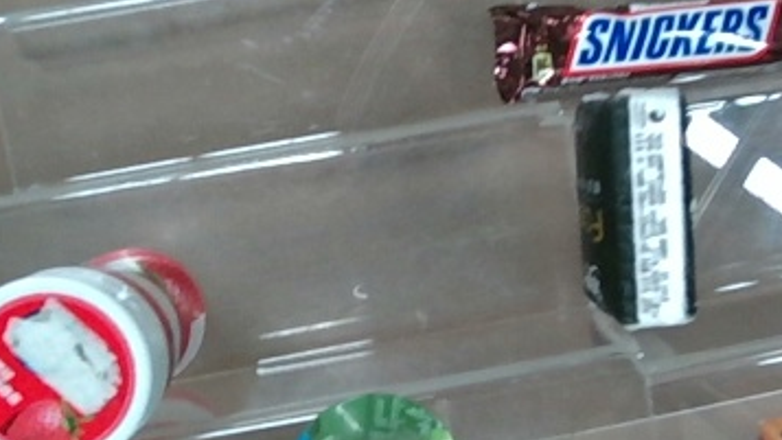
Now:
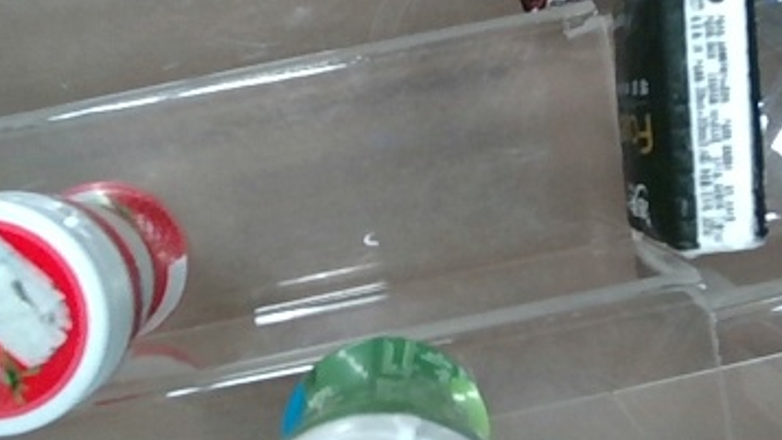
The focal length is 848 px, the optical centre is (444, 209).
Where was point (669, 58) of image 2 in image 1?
[616, 166]
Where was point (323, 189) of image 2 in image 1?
[320, 247]
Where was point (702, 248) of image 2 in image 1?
[641, 323]
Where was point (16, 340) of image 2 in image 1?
[76, 393]
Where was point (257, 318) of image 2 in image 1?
[264, 368]
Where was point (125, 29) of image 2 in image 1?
[148, 101]
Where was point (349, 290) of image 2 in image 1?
[344, 345]
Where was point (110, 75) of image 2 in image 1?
[133, 142]
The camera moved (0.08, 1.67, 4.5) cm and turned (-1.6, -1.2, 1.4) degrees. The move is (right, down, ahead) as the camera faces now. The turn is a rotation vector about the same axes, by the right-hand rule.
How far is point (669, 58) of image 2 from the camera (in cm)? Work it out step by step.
Same point in image 1: (616, 166)
Lens distortion: small
Without the rotation = (616, 166) rotated by (1.6, 1.2, -1.4) degrees = (634, 138)
Shift in y = 138 - 58 = 80 px
Pixels from centre = 138 - 209 = -71 px
Depth = (focal length · move down - pixels from centre · move ahead) / shift = (848 · 1.67 - (-71) · 4.5) / 80 = (1416.16 - (-319.5)) / 80 = 1735.66 / 80 = 21.7 cm
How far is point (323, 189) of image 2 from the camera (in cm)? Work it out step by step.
Same point in image 1: (320, 247)
Lens distortion: small
Without the rotation = (320, 247) rotated by (1.6, 1.2, -1.4) degrees = (339, 226)
Shift in y = 226 - 189 = 37 px
Pixels from centre = 226 - 209 = 17 px
Depth = (focal length · move down - pixels from centre · move ahead) / shift = (848 · 1.67 - 17 · 4.5) / 37 = (1416.16 - 76.5) / 37 = 1339.66 / 37 = 36.2 cm
